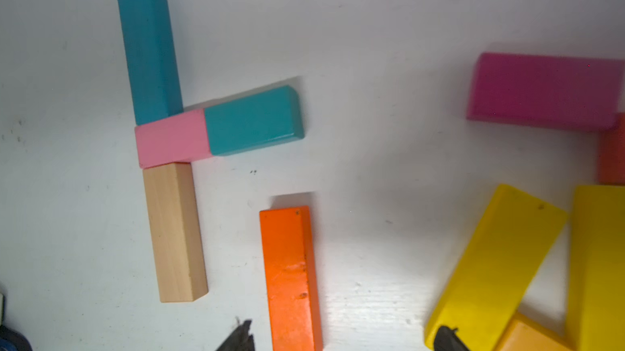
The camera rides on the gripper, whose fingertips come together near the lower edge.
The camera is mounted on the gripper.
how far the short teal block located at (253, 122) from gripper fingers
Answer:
Distance is 4.9 inches.
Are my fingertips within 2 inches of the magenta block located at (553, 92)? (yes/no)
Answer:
no
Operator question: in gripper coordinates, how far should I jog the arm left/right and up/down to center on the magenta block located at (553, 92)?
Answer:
Shift 3.8 inches right and 2.7 inches up.
